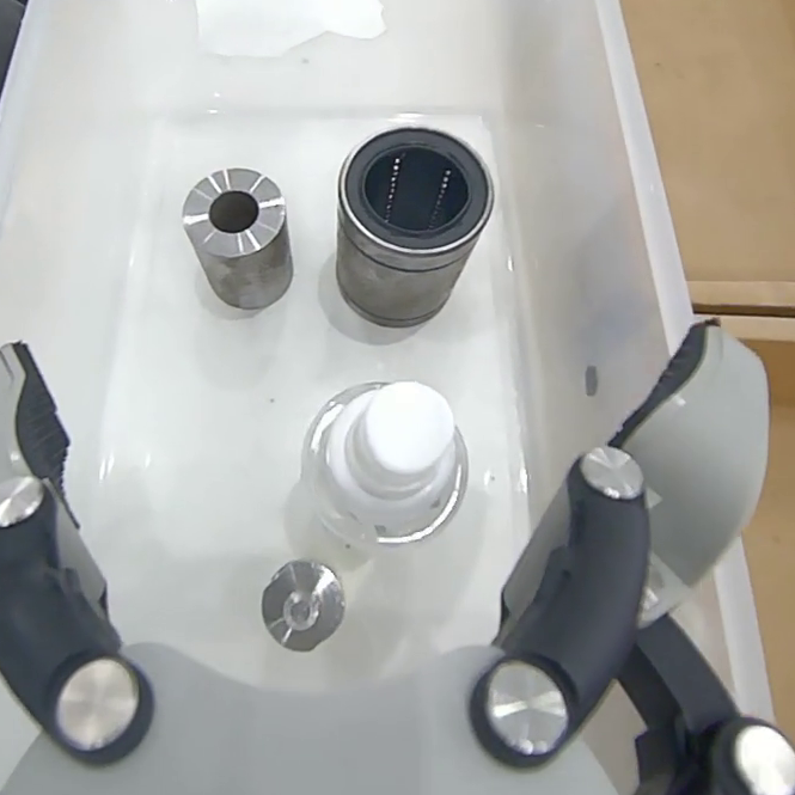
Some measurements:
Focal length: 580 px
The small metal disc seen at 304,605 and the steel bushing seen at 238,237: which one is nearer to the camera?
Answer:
the small metal disc
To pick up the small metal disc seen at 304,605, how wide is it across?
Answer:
approx. 2.4 centimeters
